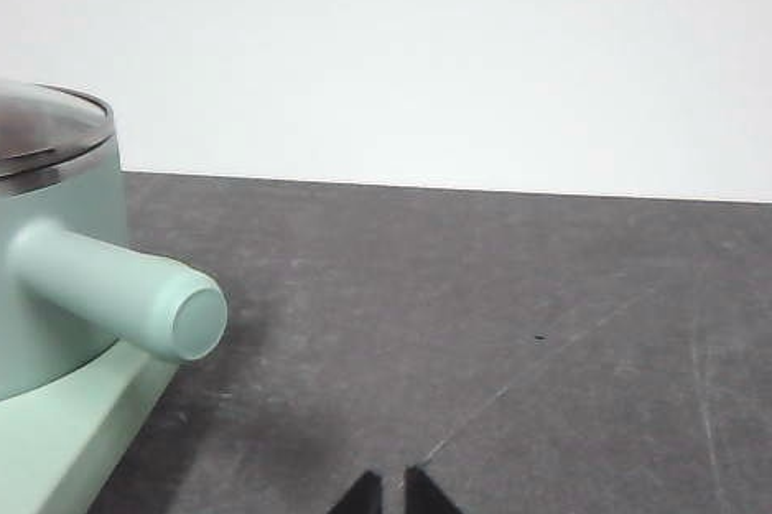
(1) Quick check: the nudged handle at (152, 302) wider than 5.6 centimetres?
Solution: No.
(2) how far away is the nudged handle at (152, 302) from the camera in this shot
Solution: Approximately 233 millimetres.
